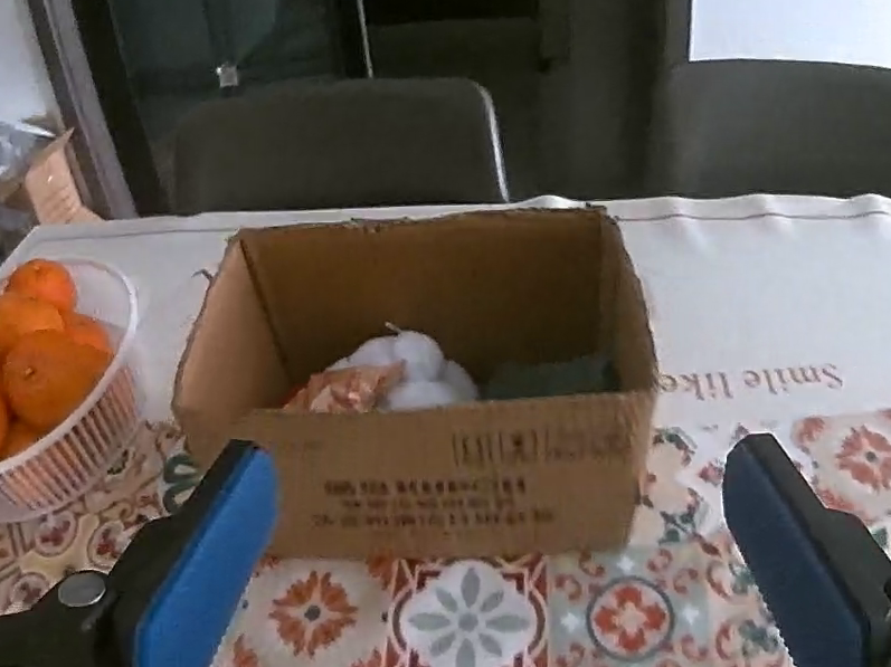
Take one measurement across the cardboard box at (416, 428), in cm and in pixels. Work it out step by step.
Actual size ≈ 20.4 cm
Opposite edges: (410, 219), (421, 560)
Size in pixels = √((421 - 410)² + (560 - 219)²) = 341 px
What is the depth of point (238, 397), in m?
0.38
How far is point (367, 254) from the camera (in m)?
0.42
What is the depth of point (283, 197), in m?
0.72
